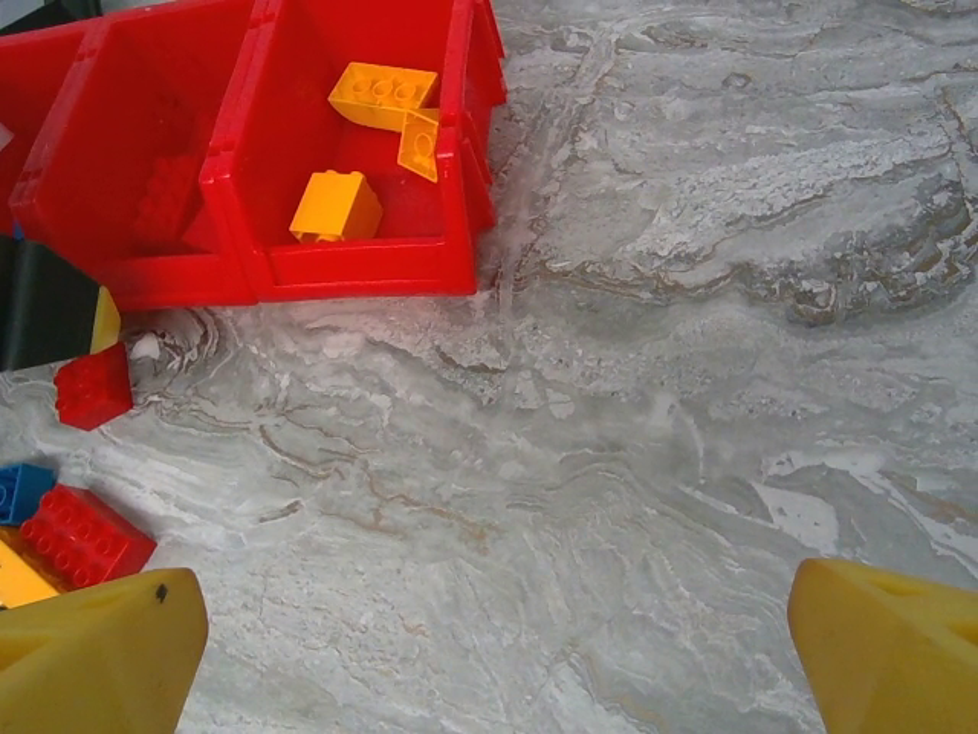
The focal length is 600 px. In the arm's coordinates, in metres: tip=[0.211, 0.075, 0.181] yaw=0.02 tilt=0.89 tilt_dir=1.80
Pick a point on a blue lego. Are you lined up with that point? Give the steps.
Blue lego: at (25, 482)
Going straight down, the gripper lands at: (601, 618)
Error right in the image ≈ -0.300 m
Error up in the image ≈ 0.073 m
Image right, in the arm's axes = (cos(yaw), sin(yaw)) = (cos(0.02), sin(0.02)) = (1.000, 0.020)
Image up, in the arm's axes = (-sin(yaw), cos(yaw)) = (-0.020, 1.000)
Move = error right × image right + error up × image up = -0.300 × (1.000, 0.020) + 0.073 × (-0.020, 1.000) = (-0.301, 0.067) m
Goal = tip + move = (0.211, 0.075) + (-0.301, 0.067) = (-0.090, 0.142) m
Length of the move = √((-0.301)² + 0.067²) = 0.308 m
Lined up (within 0.02 m)? 0.308 ≥ 0.02, so no
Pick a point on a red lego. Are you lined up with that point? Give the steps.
Red lego: at (93, 381)
Going straight down, the gripper lands at: (601, 618)
Error right in the image ≈ -0.268 m
Error up in the image ≈ 0.128 m
Image right, in the arm's axes = (cos(yaw), sin(yaw)) = (cos(0.02), sin(0.02)) = (1.000, 0.020)
Image up, in the arm's axes = (-sin(yaw), cos(yaw)) = (-0.020, 1.000)
Move = error right × image right + error up × image up = -0.268 × (1.000, 0.020) + 0.128 × (-0.020, 1.000) = (-0.271, 0.123) m
Goal = tip + move = (0.211, 0.075) + (-0.271, 0.123) = (-0.060, 0.198) m
Length of the move = √((-0.271)² + 0.123²) = 0.298 m
Lined up (within 0.02 m)? 0.298 ≥ 0.02, so no
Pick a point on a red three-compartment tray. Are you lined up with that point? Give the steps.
Red three-compartment tray: at (171, 126)
Going straight down, the gripper lands at: (601, 618)
Error right in the image ≈ -0.251 m
Error up in the image ≈ 0.306 m
Image right, in the arm's axes = (cos(yaw), sin(yaw)) = (cos(0.02), sin(0.02)) = (1.000, 0.020)
Image up, in the arm's axes = (-sin(yaw), cos(yaw)) = (-0.020, 1.000)
Move = error right × image right + error up × image up = -0.251 × (1.000, 0.020) + 0.306 × (-0.020, 1.000) = (-0.257, 0.301) m
Goal = tip + move = (0.211, 0.075) + (-0.257, 0.301) = (-0.046, 0.376) m
Length of the move = √((-0.257)² + 0.301²) = 0.396 m
Lined up (within 0.02 m)? 0.396 ≥ 0.02, so no
